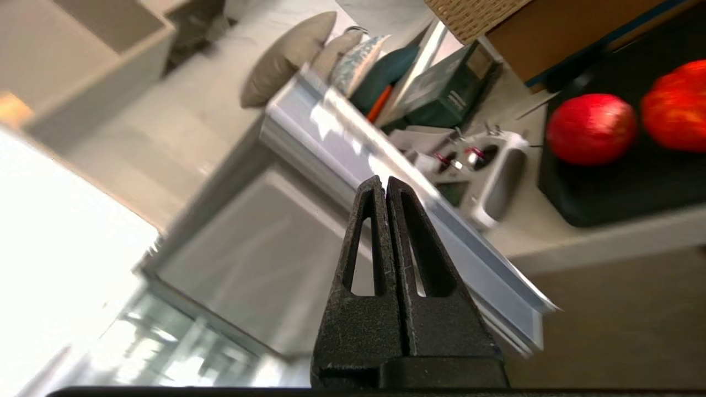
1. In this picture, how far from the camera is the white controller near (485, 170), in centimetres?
51.3 centimetres
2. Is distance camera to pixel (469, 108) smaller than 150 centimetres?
Yep
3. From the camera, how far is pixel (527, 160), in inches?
20.9 inches
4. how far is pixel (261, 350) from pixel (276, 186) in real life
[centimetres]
60.2 centimetres
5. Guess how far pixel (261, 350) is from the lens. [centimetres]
80.4 centimetres
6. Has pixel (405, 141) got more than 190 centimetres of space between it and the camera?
Nope
